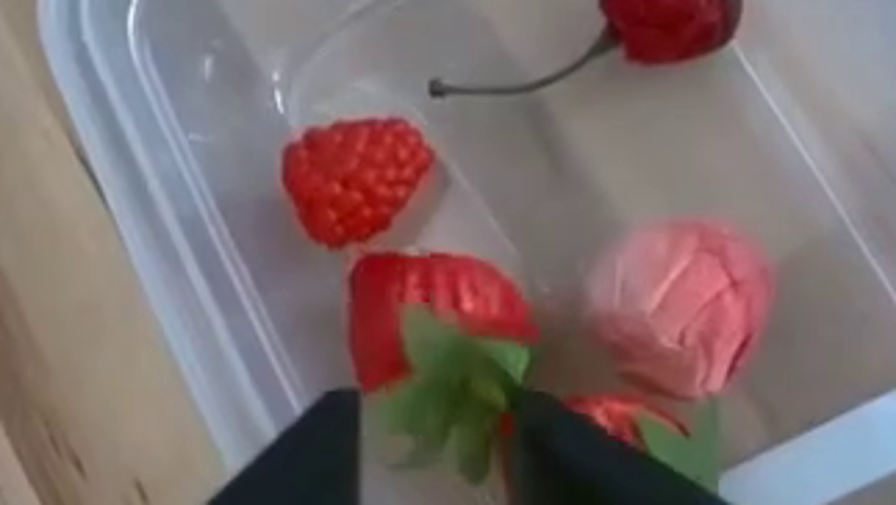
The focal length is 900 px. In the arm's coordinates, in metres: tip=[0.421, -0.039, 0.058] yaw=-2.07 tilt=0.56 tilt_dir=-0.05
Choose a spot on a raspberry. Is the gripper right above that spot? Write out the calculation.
Raspberry: at (356, 178)
Where the gripper would land: (502, 416)
Offset right in the picture ≈ -0.022 m
Offset up in the picture ≈ 0.043 m
Picture right, in the arm's axes = (cos(yaw), sin(yaw)) = (cos(-2.07), sin(-2.07)) = (-0.479, -0.878)
Picture up, in the arm's axes = (-sin(yaw), cos(yaw)) = (0.878, -0.479)
Move = offset right × picture right + offset up × picture up = -0.022 × (-0.479, -0.878) + 0.043 × (0.878, -0.479) = (0.048, -0.001) m
Target = tip + move = (0.421, -0.039) + (0.048, -0.001) = (0.469, -0.040) m
Distance to move = √(0.048² + (-0.001)²) = 0.048 m
Lined up (within 0.02 m)? 0.048 ≥ 0.02, so no
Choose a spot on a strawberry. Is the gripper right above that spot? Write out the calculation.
Strawberry: at (436, 326)
Where the gripper would land: (502, 416)
Offset right in the picture ≈ -0.003 m
Offset up in the picture ≈ 0.014 m
Picture right, in the arm's axes = (cos(yaw), sin(yaw)) = (cos(-2.07), sin(-2.07)) = (-0.479, -0.878)
Picture up, in the arm's axes = (-sin(yaw), cos(yaw)) = (0.878, -0.479)
Move = offset right × picture right + offset up × picture up = -0.003 × (-0.479, -0.878) + 0.014 × (0.878, -0.479) = (0.014, -0.004) m
Target = tip + move = (0.421, -0.039) + (0.014, -0.004) = (0.435, -0.043) m
Distance to move = √(0.014² + (-0.004)²) = 0.015 m
Lined up (within 0.02 m)? 0.015 < 0.02, so yes
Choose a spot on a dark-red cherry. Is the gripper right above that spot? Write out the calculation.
Dark-red cherry: at (669, 4)
Where the gripper would land: (502, 416)
Offset right in the picture ≈ 0.033 m
Offset up in the picture ≈ 0.071 m
Picture right, in the arm's axes = (cos(yaw), sin(yaw)) = (cos(-2.07), sin(-2.07)) = (-0.479, -0.878)
Picture up, in the arm's axes = (-sin(yaw), cos(yaw)) = (0.878, -0.479)
Move = offset right × picture right + offset up × picture up = 0.033 × (-0.479, -0.878) + 0.071 × (0.878, -0.479) = (0.047, -0.063) m
Target = tip + move = (0.421, -0.039) + (0.047, -0.063) = (0.468, -0.102) m
Distance to move = √(0.047² + (-0.063)²) = 0.079 m
Lined up (within 0.02 m)? 0.079 ≥ 0.02, so no
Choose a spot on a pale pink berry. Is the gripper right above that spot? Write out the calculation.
Pale pink berry: at (678, 303)
Where the gripper would land: (502, 416)
Offset right in the picture ≈ 0.031 m
Offset up in the picture ≈ 0.018 m
Picture right, in the arm's axes = (cos(yaw), sin(yaw)) = (cos(-2.07), sin(-2.07)) = (-0.479, -0.878)
Picture up, in the arm's axes = (-sin(yaw), cos(yaw)) = (0.878, -0.479)
Move = offset right × picture right + offset up × picture up = 0.031 × (-0.479, -0.878) + 0.018 × (0.878, -0.479) = (0.001, -0.036) m
Target = tip + move = (0.421, -0.039) + (0.001, -0.036) = (0.422, -0.075) m
Distance to move = √(0.001² + (-0.036)²) = 0.036 m
Lined up (within 0.02 m)? 0.036 ≥ 0.02, so no
